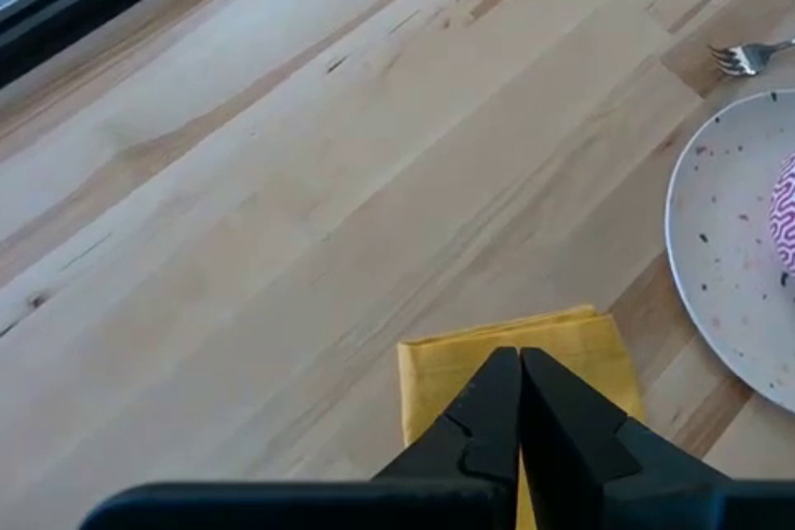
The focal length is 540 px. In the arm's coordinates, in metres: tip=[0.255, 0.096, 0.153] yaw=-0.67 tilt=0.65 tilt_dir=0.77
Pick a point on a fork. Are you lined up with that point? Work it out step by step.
Fork: at (741, 60)
Spot straight below the gripper: (468, 417)
Error right in the picture ≈ 0.177 m
Error up in the picture ≈ 0.226 m
Picture right, in the arm's axes = (cos(yaw), sin(yaw)) = (cos(-0.67), sin(-0.67)) = (0.784, -0.621)
Picture up, in the arm's axes = (-sin(yaw), cos(yaw)) = (0.621, 0.784)
Move = error right × picture right + error up × picture up = 0.177 × (0.784, -0.621) + 0.226 × (0.621, 0.784) = (0.279, 0.067) m
New position = tip + move = (0.255, 0.096) + (0.279, 0.067) = (0.534, 0.163) m
Distance to move = √(0.279² + 0.067²) = 0.287 m
Lined up (within 0.02 m)? 0.287 ≥ 0.02, so no
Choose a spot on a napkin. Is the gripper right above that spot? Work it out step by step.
Napkin: at (576, 334)
Spot straight below the gripper: (468, 417)
Error right in the picture ≈ 0.054 m
Error up in the picture ≈ 0.040 m
Picture right, in the arm's axes = (cos(yaw), sin(yaw)) = (cos(-0.67), sin(-0.67)) = (0.784, -0.621)
Picture up, in the arm's axes = (-sin(yaw), cos(yaw)) = (0.621, 0.784)
Move = error right × picture right + error up × picture up = 0.054 × (0.784, -0.621) + 0.040 × (0.621, 0.784) = (0.067, -0.002) m
New position = tip + move = (0.255, 0.096) + (0.067, -0.002) = (0.322, 0.094) m
Distance to move = √(0.067² + (-0.002)²) = 0.067 m
Lined up (within 0.02 m)? 0.067 ≥ 0.02, so no
